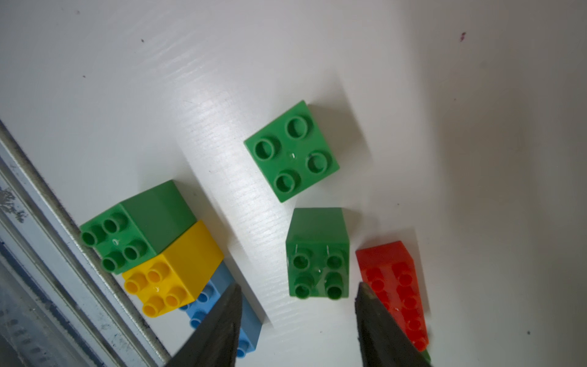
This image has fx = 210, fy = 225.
If the robot finishes with the small green brick at (x=316, y=242) and moves on to the yellow brick at (x=168, y=280), is its sideways motion in the image to the left or right? Format: JSON

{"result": "left"}

If a robot misplaced the small green brick at (x=316, y=242) onto the yellow brick at (x=168, y=280)'s location, which direction in the image fixes it, right or left? Format: JSON

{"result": "right"}

